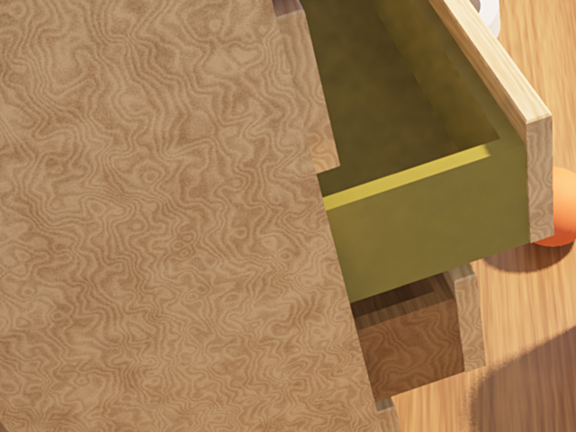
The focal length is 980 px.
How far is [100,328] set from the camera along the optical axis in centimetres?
42.9

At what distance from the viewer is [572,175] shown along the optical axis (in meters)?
0.684

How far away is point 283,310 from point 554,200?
0.293 meters

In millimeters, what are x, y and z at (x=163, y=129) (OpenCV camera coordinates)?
(-46, -32, 364)

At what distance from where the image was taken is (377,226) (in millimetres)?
445

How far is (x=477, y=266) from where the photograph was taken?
0.713 m

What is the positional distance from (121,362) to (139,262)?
0.209ft

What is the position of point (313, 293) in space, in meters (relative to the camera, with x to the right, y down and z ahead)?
(0.012, 0.036, 0.448)

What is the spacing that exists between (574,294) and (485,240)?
236mm

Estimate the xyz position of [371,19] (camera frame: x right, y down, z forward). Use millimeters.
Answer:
(53, -126, 626)

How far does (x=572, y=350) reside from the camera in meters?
0.649

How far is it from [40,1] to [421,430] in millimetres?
412

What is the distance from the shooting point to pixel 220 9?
13.20 inches

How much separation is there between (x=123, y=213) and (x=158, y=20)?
8.8 cm

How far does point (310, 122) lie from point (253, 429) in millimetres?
191

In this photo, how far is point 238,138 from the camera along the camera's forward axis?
37.6cm

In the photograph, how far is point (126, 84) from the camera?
346mm

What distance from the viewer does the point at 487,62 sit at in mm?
453

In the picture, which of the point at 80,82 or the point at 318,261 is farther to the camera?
the point at 318,261
